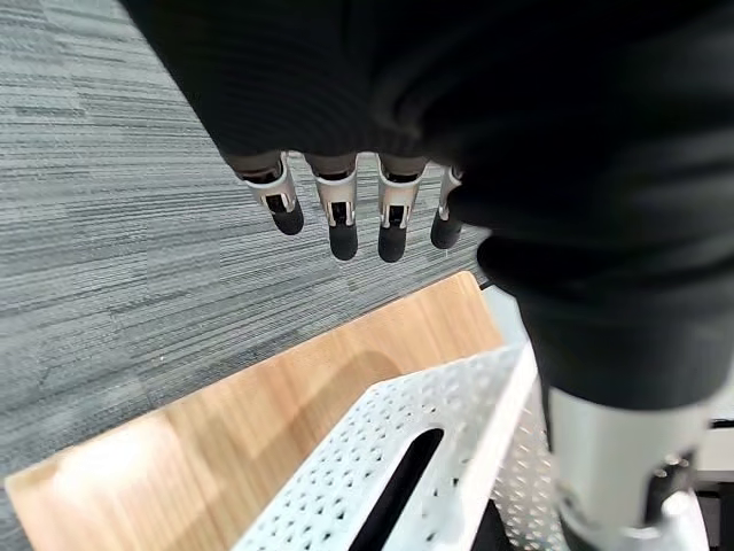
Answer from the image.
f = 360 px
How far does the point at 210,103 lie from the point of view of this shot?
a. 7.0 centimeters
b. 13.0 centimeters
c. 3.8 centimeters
a.
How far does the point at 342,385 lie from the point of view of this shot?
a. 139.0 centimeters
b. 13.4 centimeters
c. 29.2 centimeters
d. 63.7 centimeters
c.
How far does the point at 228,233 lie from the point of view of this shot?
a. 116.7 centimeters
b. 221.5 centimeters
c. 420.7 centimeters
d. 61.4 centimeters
d.
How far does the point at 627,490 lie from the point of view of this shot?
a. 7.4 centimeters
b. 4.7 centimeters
a.
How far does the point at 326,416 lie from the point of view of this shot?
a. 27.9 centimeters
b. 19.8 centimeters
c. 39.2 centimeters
a.
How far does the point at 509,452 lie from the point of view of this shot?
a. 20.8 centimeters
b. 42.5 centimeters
a.
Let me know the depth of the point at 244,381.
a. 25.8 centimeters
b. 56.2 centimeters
a.
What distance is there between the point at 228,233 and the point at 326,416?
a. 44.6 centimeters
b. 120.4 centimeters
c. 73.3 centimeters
a.
